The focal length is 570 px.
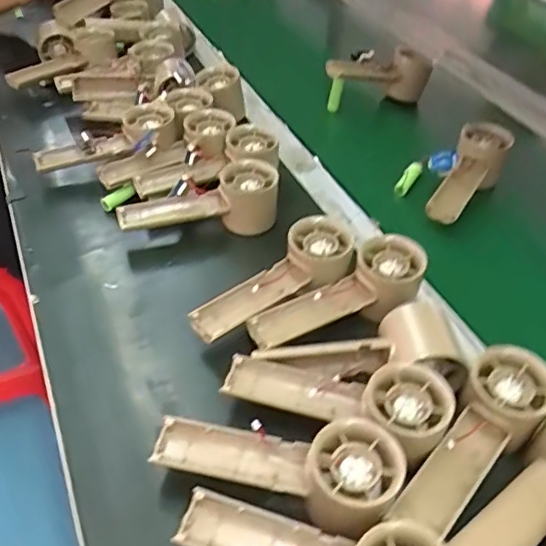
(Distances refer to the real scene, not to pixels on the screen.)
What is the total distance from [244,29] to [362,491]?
1.01 meters

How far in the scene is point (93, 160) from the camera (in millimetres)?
638

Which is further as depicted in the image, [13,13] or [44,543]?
[44,543]

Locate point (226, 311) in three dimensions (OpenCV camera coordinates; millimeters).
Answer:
(-39, 32, 475)

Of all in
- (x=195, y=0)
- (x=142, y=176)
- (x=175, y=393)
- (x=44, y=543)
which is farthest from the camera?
(x=44, y=543)

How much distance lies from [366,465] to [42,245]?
37.8 centimetres

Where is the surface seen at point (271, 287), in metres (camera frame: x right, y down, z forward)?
(-0.001, 0.012, 0.488)

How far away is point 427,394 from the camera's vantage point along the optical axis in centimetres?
39.1

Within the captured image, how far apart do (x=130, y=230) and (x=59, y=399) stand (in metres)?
0.19

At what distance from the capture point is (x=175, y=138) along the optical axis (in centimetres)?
63.5

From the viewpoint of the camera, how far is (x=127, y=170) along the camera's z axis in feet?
2.03

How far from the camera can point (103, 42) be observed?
0.79 metres

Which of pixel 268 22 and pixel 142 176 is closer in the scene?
pixel 142 176

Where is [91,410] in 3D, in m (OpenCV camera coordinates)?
(-0.138, 0.104, 0.434)

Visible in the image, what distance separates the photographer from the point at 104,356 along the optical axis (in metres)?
0.47

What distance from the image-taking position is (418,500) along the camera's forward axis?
0.35 m

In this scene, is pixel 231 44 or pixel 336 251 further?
pixel 231 44

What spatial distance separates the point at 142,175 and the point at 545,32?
1430 millimetres

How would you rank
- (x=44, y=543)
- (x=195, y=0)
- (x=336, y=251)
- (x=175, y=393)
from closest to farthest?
(x=175, y=393)
(x=336, y=251)
(x=195, y=0)
(x=44, y=543)

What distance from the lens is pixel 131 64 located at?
75.6cm

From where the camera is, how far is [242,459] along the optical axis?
0.38 metres

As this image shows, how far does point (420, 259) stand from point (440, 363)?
0.306 feet

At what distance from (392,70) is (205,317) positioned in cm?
49.8
